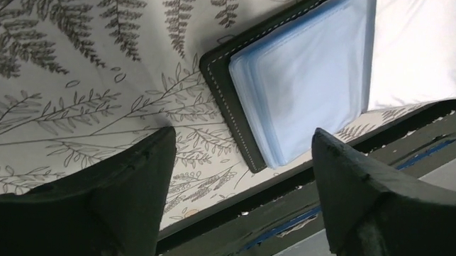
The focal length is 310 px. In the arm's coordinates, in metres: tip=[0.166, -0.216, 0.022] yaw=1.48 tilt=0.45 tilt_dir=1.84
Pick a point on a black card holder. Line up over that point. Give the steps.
Black card holder: at (215, 59)
Going straight down, the gripper lands at: (236, 124)
Error right in the image ~ -0.008 m
Error up in the image ~ 0.041 m
Image right, in the arm's axes = (cos(yaw), sin(yaw)) = (cos(1.48), sin(1.48)) = (0.091, 0.996)
Image up, in the arm's axes = (-sin(yaw), cos(yaw)) = (-0.996, 0.091)
Move = error right * image right + error up * image up = -0.008 * (0.091, 0.996) + 0.041 * (-0.996, 0.091) = (-0.042, -0.004) m
New position = tip + move = (0.166, -0.216) + (-0.042, -0.004) = (0.124, -0.220) m
Distance to move = sqrt((-0.042)**2 + (-0.004)**2) = 0.042 m
Lined up before the move (within 0.02 m)? 0.042 >= 0.02, so no
